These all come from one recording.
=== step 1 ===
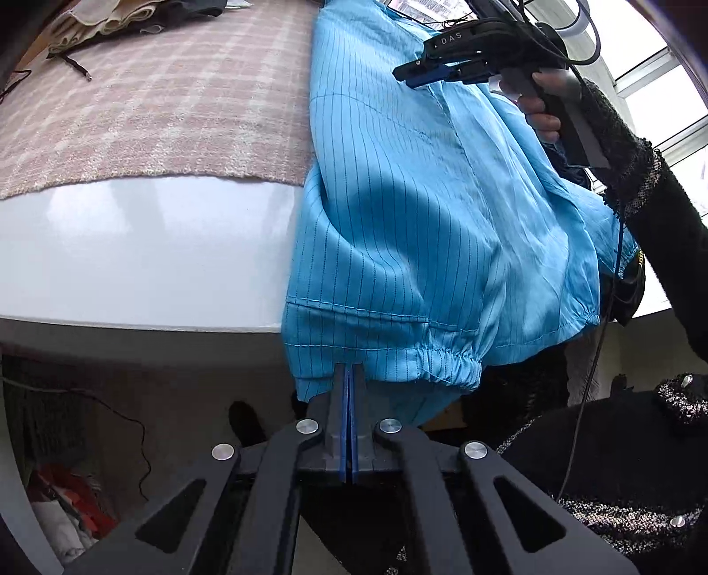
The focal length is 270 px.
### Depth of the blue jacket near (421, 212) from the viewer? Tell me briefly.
Maybe 12.4 centimetres.

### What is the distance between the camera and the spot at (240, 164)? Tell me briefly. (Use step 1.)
The depth is 13.2 centimetres.

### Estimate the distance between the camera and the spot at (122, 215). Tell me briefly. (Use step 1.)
9.9 centimetres, roughly.

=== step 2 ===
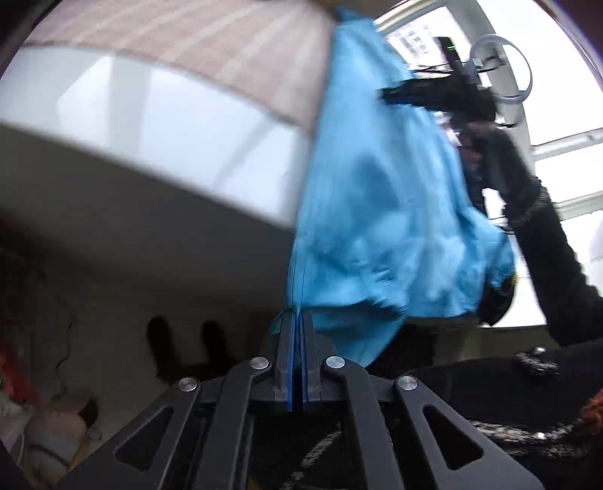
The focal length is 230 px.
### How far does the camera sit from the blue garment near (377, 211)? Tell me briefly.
The depth is 18.2 centimetres.

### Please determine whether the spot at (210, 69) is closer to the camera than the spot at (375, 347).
yes

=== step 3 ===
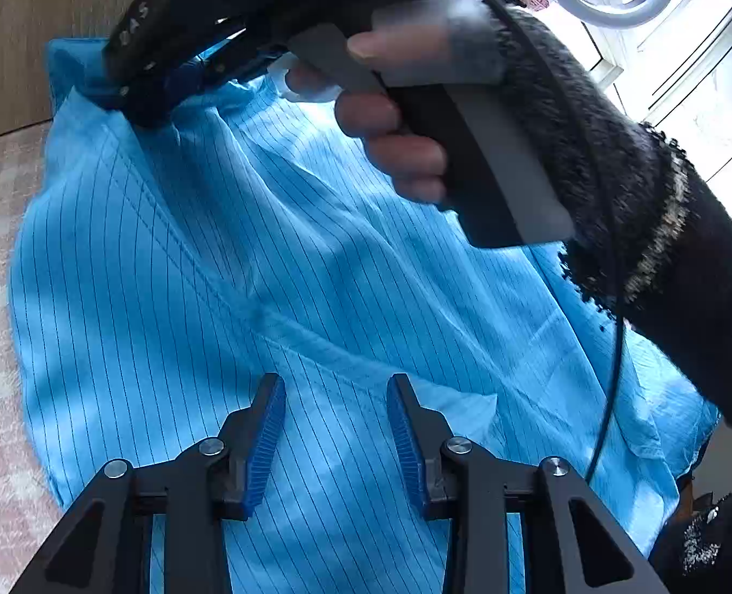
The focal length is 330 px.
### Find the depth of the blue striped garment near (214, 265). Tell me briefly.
Somewhere near 12.7 centimetres.

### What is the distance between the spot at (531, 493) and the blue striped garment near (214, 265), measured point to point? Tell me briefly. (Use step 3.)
Around 13.6 centimetres.

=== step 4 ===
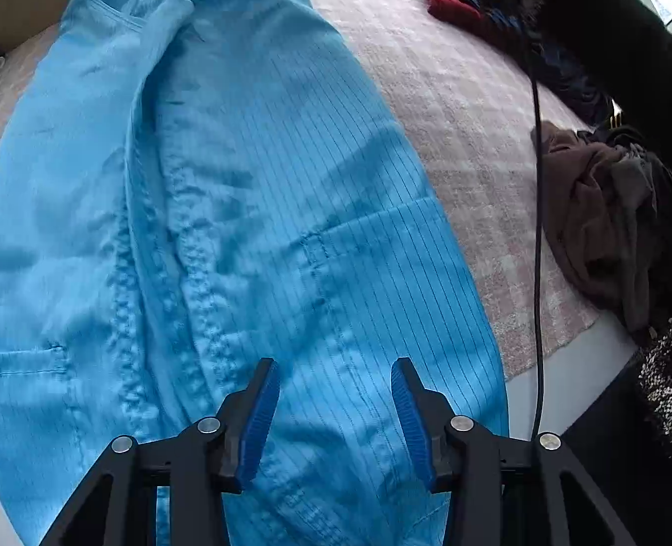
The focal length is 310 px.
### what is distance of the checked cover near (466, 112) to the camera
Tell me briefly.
It's about 21.0 centimetres away.

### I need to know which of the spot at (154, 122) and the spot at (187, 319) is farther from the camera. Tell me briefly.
The spot at (154, 122), by depth.

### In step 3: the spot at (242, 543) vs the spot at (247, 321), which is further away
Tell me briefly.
The spot at (247, 321) is further away.

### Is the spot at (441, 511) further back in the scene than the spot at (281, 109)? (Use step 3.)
no

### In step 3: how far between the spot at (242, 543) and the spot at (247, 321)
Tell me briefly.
Roughly 8.4 centimetres in a straight line.

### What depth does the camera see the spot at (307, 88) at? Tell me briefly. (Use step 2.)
About 18.4 centimetres.

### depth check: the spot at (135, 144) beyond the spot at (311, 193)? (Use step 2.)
no

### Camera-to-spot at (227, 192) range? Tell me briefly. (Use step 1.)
Estimated at 12.6 centimetres.

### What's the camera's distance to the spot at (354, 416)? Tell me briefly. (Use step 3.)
Roughly 12.6 centimetres.

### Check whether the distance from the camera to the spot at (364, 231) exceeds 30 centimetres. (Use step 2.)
no

